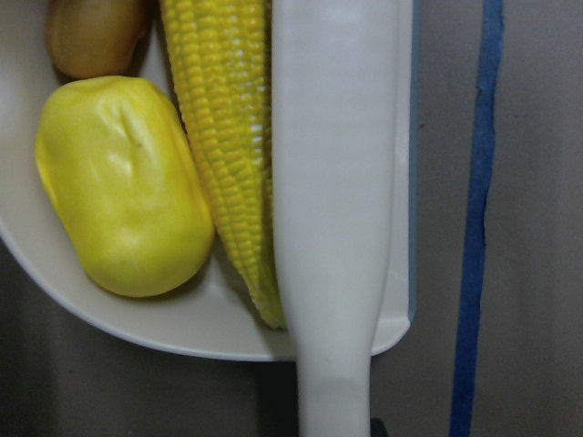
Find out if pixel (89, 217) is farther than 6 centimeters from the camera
Yes.
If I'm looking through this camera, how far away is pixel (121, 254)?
15.5 centimeters.
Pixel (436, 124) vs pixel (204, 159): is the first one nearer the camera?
No.
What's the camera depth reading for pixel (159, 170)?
15.5 centimeters.
